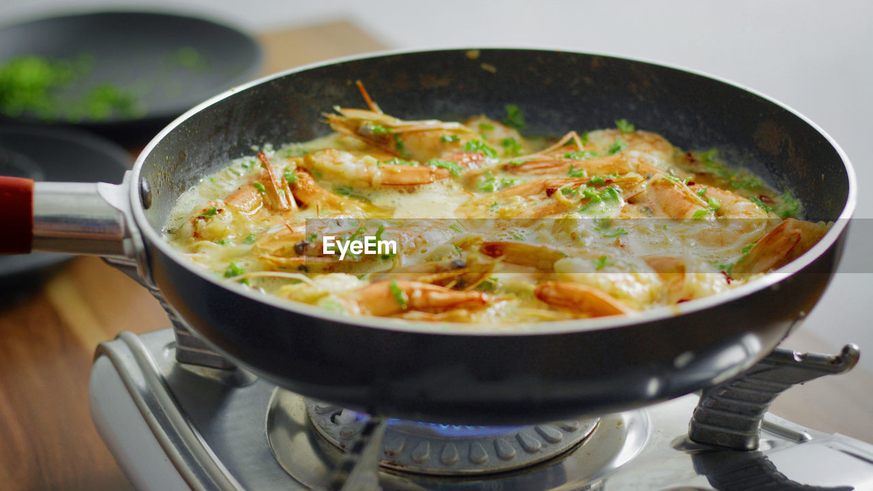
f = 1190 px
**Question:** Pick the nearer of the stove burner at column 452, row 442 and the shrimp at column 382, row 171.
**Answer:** The stove burner, it seems.

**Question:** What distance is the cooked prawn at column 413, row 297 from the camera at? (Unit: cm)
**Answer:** 42.5 cm.

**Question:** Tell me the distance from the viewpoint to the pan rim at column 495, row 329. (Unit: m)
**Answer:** Its depth is about 0.373 m.

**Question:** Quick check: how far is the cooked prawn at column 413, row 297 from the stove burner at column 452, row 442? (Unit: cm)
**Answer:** The distance is about 7.1 cm.

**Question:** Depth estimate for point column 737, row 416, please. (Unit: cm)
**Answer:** Roughly 45.6 cm from the viewpoint.

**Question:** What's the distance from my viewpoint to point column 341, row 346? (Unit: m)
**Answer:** It's 0.383 m away.

